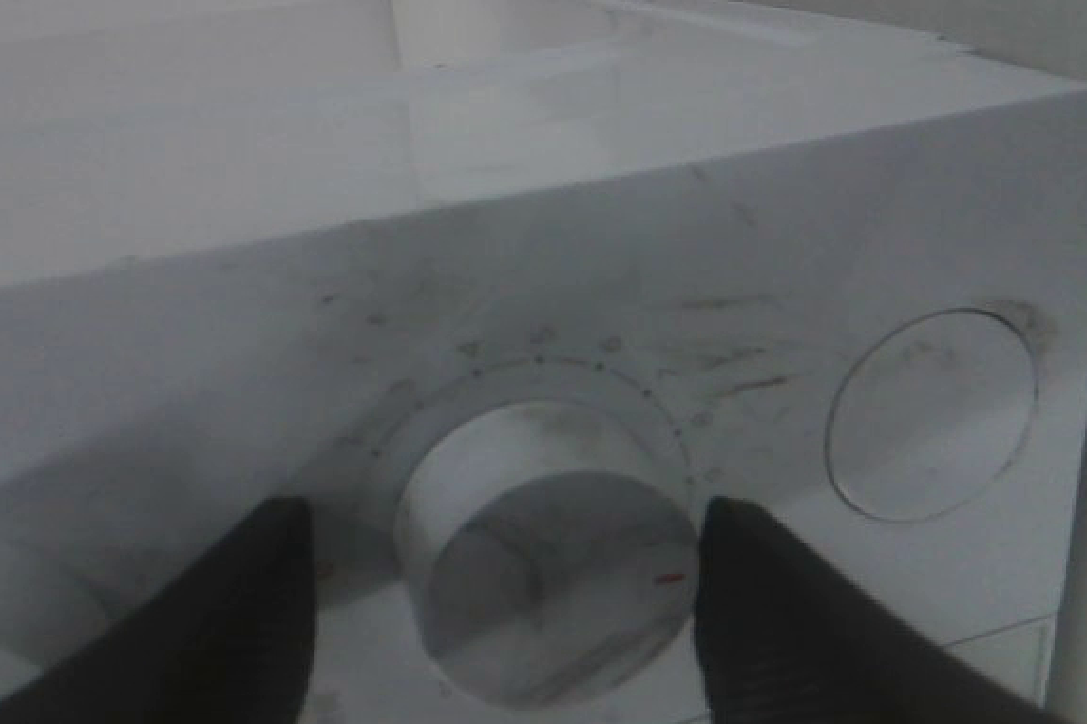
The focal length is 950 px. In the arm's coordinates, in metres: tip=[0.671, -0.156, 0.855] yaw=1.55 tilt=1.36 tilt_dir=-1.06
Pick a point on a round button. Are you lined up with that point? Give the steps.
Round button: pixel (932, 413)
Spot straight below the gripper: (501, 570)
Gap right in the picture ≈ -0.010 m, after correcting for the viewing angle (in raw pixels, the point is right of the landing spot)
Gap up in the picture ≈ -0.003 m
Picture right, in the arm's axes = (cos(yaw), sin(yaw)) = (cos(1.55), sin(1.55)) = (0.021, 1.000)
Picture up, in the arm's axes = (-sin(yaw), cos(yaw)) = (-1.000, 0.021)
Move = gap right * picture right + gap up * picture up = -0.010 * (0.021, 1.000) + (-0.003) * (-1.000, 0.021) = (0.003, -0.010) m
Target = tip + move = (0.671, -0.156) + (0.003, -0.010) = (0.674, -0.166) m
Length of the move = sqrt(0.003^2 + (-0.010)^2) = 0.010 m
Lined up (within 0.02 m)? 0.010 < 0.02, so yes
